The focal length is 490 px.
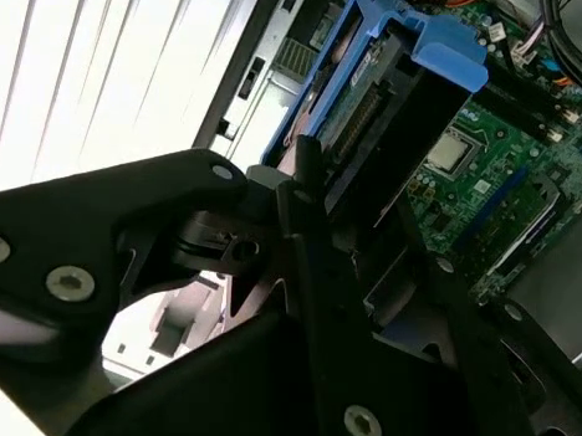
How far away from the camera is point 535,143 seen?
0.443m

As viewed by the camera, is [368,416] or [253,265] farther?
[253,265]

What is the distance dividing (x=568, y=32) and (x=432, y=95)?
36.7cm

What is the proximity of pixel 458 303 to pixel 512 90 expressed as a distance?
0.373 meters

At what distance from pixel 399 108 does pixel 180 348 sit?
549 mm

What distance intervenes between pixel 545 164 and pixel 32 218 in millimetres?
470

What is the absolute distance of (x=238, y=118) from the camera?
301 millimetres

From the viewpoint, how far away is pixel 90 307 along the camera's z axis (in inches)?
2.72

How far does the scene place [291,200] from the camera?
0.367 ft

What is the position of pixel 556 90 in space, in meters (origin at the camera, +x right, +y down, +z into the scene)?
(0.227, -0.110, 0.411)

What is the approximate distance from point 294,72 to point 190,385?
25.1 cm

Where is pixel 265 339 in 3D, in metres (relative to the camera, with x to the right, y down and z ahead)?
(-0.004, 0.020, 0.082)

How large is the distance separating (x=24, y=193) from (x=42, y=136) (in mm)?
478

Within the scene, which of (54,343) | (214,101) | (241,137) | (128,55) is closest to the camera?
(54,343)

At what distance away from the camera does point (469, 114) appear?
0.432 m

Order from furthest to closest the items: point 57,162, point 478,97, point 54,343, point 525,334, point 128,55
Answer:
point 57,162 → point 128,55 → point 478,97 → point 525,334 → point 54,343

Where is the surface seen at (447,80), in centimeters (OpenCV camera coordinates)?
(4.0, -3.5, 12.3)

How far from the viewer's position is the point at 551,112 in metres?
0.423

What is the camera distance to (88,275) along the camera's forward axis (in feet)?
0.241

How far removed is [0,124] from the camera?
502 mm

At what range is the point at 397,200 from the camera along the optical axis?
142mm

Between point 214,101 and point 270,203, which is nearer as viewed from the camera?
point 270,203

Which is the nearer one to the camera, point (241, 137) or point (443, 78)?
point (443, 78)
